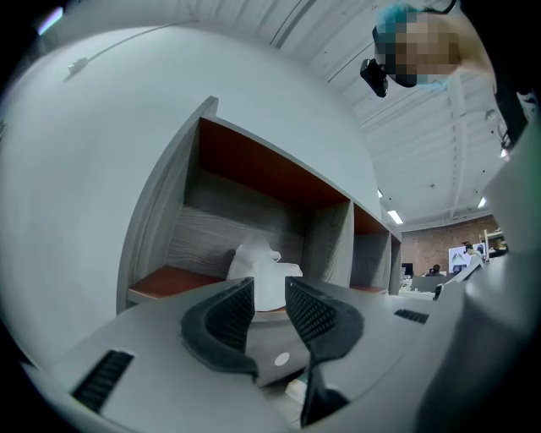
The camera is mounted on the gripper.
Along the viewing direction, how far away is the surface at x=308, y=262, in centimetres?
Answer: roughly 29.2 centimetres
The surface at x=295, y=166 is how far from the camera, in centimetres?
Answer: roughly 18.6 centimetres
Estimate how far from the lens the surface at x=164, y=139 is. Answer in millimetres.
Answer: roughly 203 millimetres
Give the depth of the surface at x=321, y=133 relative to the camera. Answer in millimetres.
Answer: roughly 490 millimetres
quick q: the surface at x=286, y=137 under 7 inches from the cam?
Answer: no
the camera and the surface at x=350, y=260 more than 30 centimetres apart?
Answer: no
